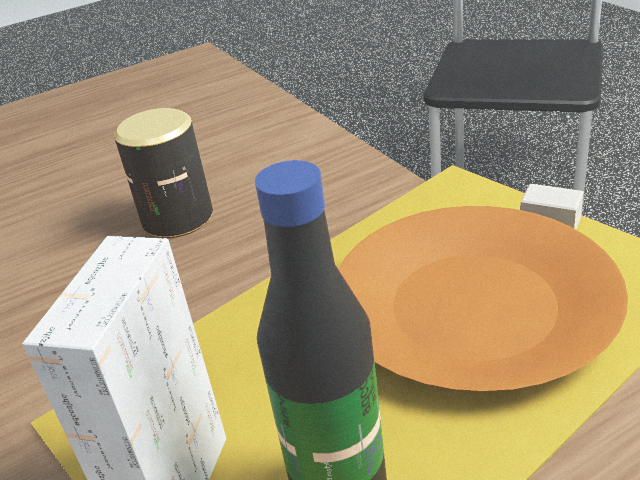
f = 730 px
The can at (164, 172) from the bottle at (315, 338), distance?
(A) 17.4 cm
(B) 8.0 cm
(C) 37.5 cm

C

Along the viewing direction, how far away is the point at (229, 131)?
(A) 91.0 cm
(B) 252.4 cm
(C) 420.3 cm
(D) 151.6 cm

A

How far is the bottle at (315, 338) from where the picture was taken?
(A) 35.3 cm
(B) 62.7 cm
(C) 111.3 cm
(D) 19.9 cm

A

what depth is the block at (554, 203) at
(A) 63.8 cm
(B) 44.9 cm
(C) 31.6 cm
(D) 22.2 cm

A

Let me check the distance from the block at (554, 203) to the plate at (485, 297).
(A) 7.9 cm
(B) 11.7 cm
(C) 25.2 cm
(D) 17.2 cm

B

